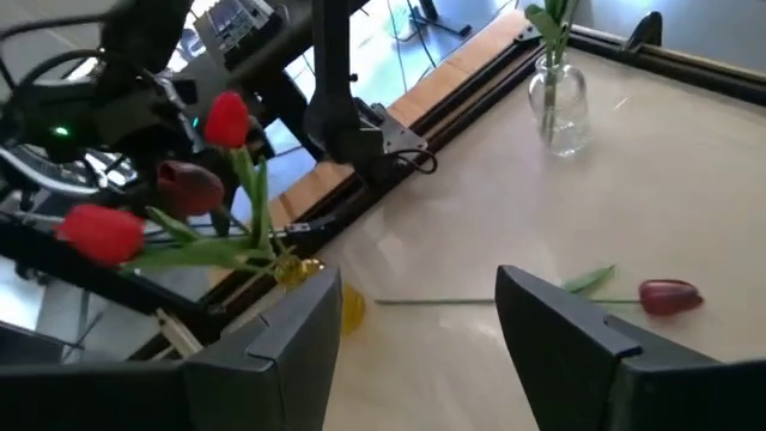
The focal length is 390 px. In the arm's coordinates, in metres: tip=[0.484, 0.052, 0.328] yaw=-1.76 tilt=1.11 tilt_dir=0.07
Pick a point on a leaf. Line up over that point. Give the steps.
Leaf: pixel (583, 283)
Going straight down, the gripper lands: below the image
Gap right in the image ≈ 0.049 m
Gap up in the image ≈ 0.150 m
Image right, in the arm's axes = (cos(yaw), sin(yaw)) = (cos(-1.76), sin(-1.76)) = (-0.188, -0.982)
Image up, in the arm's axes = (-sin(yaw), cos(yaw)) = (0.982, -0.188)
Move = gap right × image right + gap up × image up = 0.049 × (-0.188, -0.982) + 0.150 × (0.982, -0.188) = (0.138, -0.076) m
Goal = tip + move = (0.484, 0.052) + (0.138, -0.076) = (0.622, -0.024) m
Distance to move = √(0.138² + (-0.076)²) = 0.158 m
Lined up before moving (within 0.02 m)? 0.158 ≥ 0.02, so no
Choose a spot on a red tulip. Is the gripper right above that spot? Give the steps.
Red tulip: pixel (668, 297)
Going straight down, the gripper lands: below the image
Gap right in the image ≈ 0.112 m
Gap up in the image ≈ 0.109 m
Image right, in the arm's axes = (cos(yaw), sin(yaw)) = (cos(-1.76), sin(-1.76)) = (-0.188, -0.982)
Image up, in the arm's axes = (-sin(yaw), cos(yaw)) = (0.982, -0.188)
Move = gap right × image right + gap up × image up = 0.112 × (-0.188, -0.982) + 0.109 × (0.982, -0.188) = (0.086, -0.130) m
Goal = tip + move = (0.484, 0.052) + (0.086, -0.130) = (0.570, -0.078) m
Distance to move = √(0.086² + (-0.130)²) = 0.156 m
Lined up (within 0.02 m)? 0.156 ≥ 0.02, so no
